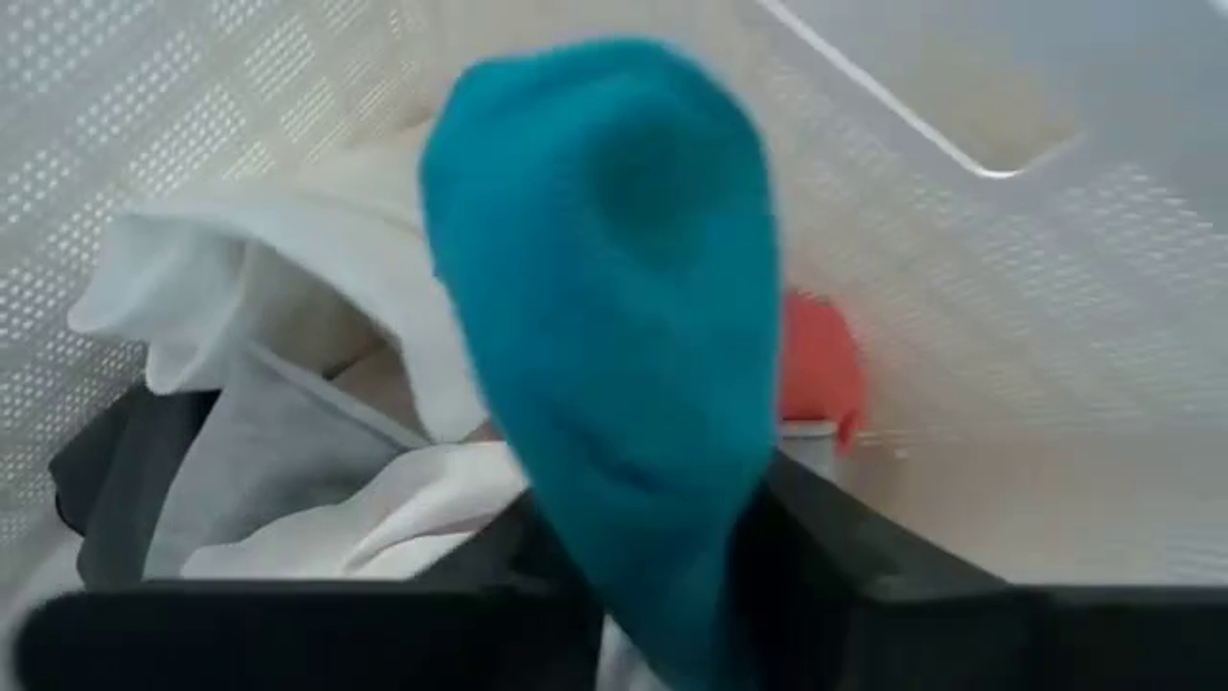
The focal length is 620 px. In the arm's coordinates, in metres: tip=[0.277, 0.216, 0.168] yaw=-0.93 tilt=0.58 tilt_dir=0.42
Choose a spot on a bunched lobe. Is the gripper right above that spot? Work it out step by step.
Bunched lobe: at (605, 329)
Going straight down, the gripper lands at: (675, 459)
Gap right in the image ~ -0.018 m
Gap up in the image ~ 0.011 m
Image right, in the arm's axes = (cos(yaw), sin(yaw)) = (cos(-0.93), sin(-0.93)) = (0.598, -0.802)
Image up, in the arm's axes = (-sin(yaw), cos(yaw)) = (0.802, 0.598)
Move = gap right * image right + gap up * image up = -0.018 * (0.598, -0.802) + 0.011 * (0.802, 0.598) = (-0.002, 0.021) m
New position = tip + move = (0.277, 0.216) + (-0.002, 0.021) = (0.275, 0.237) m
Distance to move = sqrt((-0.002)**2 + 0.021**2) = 0.021 m
Lined up (within 0.02 m)? 0.021 >= 0.02, so no
